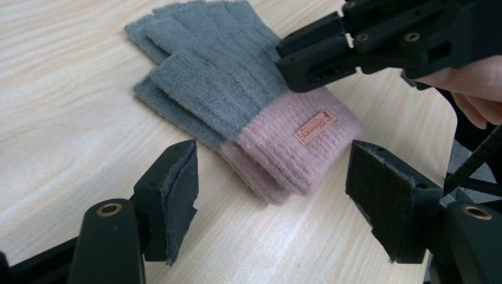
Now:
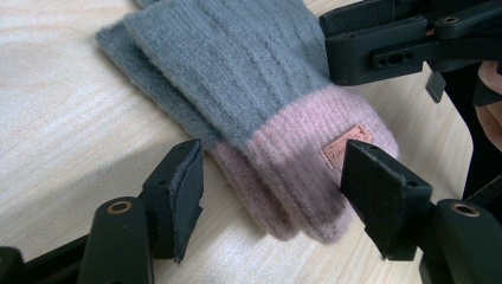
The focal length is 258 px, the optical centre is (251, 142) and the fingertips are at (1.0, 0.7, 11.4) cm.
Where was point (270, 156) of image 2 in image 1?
[255, 141]
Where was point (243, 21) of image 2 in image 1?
[226, 56]
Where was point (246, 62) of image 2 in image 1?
[232, 83]
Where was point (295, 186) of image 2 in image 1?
[275, 158]
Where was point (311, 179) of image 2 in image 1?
[286, 152]
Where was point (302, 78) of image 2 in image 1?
[276, 84]
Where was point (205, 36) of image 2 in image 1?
[201, 72]
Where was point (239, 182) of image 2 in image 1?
[241, 169]
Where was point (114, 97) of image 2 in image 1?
[150, 126]
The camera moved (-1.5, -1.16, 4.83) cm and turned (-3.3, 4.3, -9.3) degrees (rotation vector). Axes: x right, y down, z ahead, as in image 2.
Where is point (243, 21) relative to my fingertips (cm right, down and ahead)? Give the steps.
Same point in image 1: (226, 56)
Lens distortion: small
Without the rotation = (226, 56) rotated by (3.3, -4.3, 9.3) degrees = (222, 34)
Disparity in x = 222 − 243 = -21 px
Pixels from centre = 222 − 251 = -29 px
Depth = (focal length × move right − pixels from centre × move ahead) ÷ disparity = (258 × (-1.5) − (-29) × 4.83) ÷ (-21) = (-387 − (-140.07)) ÷ (-21) = -246.93 ÷ (-21) = 11.8 cm
Right of the camera = (x − centre x) × depth ÷ focal length = (243 − 251) × 11.8 ÷ 258 = -0.4 cm
Down from the camera = (y − centre y) × depth ÷ focal length = (21 − 142) × 11.8 ÷ 258 = -5.5 cm
From the fingertips = (right, down, depth) − fingertips = (-0.4, -5.5, 11.8) − (1.0, 0.7, 11.4) = (-1.4, -6.2, 0.4) cm
Between the fingers? no
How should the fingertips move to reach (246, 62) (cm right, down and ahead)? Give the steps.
Same point in image 1: (232, 83)
Lens distortion: small
Without the rotation = (232, 83) rotated by (3.3, -4.3, 9.3) degrees = (223, 63)
Disparity in x = 223 − 246 = -23 px
Pixels from centre = 223 − 251 = -28 px
Depth = (focal length × move right − pixels from centre × move ahead) ÷ disparity = (258 × (-1.5) − (-28) × 4.83) ÷ (-23) = (-387 − (-135.24)) ÷ (-23) = -251.76 ÷ (-23) = 10.9 cm
Right of the camera = (x − centre x) × depth ÷ focal length = (246 − 251) × 10.9 ÷ 258 = -0.2 cm
Down from the camera = (y − centre y) × depth ÷ focal length = (62 − 142) × 10.9 ÷ 258 = -3.4 cm
From the fingertips = (right, down, depth) − fingertips = (-0.2, -3.4, 10.9) − (1.0, 0.7, 11.4) = (-1.2, -4.1, -0.5) cm
Between the fingers? no
